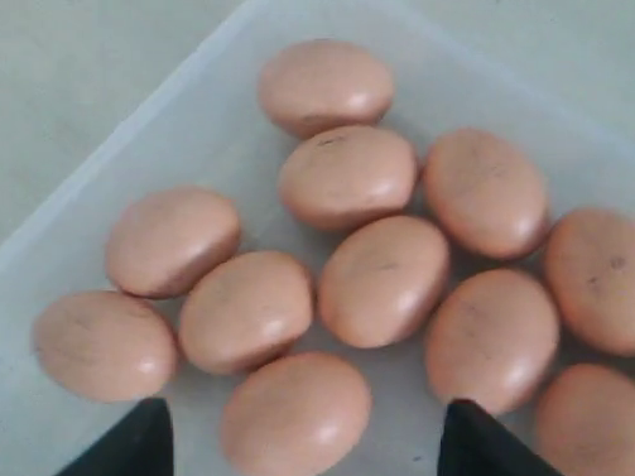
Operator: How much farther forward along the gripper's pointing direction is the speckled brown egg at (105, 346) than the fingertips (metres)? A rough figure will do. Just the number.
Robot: 0.10
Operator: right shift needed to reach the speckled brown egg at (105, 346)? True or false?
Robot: false
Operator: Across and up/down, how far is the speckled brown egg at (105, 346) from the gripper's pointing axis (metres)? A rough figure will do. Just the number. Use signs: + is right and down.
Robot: (-0.07, 0.03)
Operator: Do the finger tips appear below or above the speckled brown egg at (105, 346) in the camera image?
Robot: below
